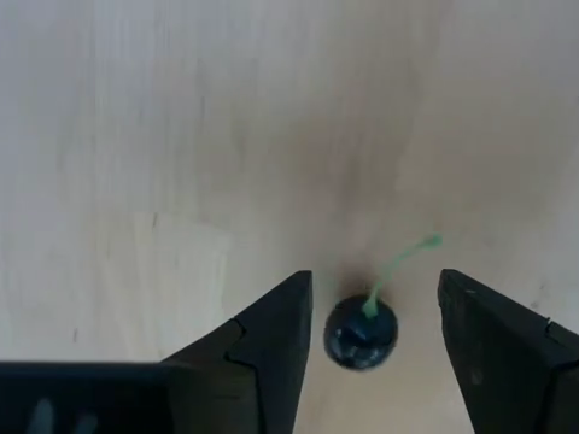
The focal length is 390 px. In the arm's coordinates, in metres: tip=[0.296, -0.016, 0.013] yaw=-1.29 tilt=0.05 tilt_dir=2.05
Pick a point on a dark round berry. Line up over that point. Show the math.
Dark round berry: pixel (362, 335)
Where the gripper would land: (363, 246)
Error right in the picture ≈ -0.001 m
Error up in the picture ≈ -0.024 m
Picture right, in the arm's axes = (cos(yaw), sin(yaw)) = (cos(-1.29), sin(-1.29)) = (0.277, -0.961)
Picture up, in the arm's axes = (-sin(yaw), cos(yaw)) = (0.961, 0.277)
Move = error right * picture right + error up * picture up = -0.001 * (0.277, -0.961) + (-0.024) * (0.961, 0.277) = (-0.023, -0.006) m
New position = tip + move = (0.296, -0.016) + (-0.023, -0.006) = (0.273, -0.022) m
Length of the move = sqrt((-0.023)^2 + (-0.006)^2) = 0.024 m
Lined up before moving (within 0.02 m)? 0.024 >= 0.02, so no
